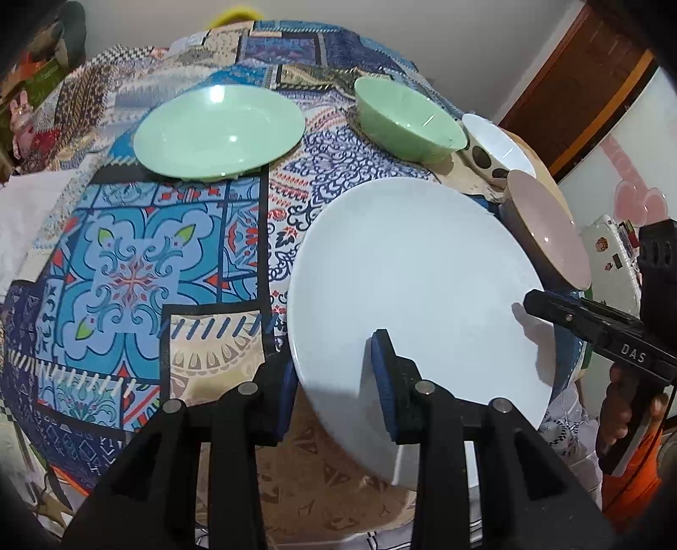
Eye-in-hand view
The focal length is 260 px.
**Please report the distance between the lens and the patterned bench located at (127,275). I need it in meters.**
0.133 meters

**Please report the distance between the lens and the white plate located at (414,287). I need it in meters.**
0.147 meters

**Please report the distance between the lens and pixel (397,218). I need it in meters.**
0.156 meters

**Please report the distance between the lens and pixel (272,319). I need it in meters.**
0.148 meters

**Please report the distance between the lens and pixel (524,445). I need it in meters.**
0.045 meters

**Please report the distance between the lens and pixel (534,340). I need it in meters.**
0.147 meters

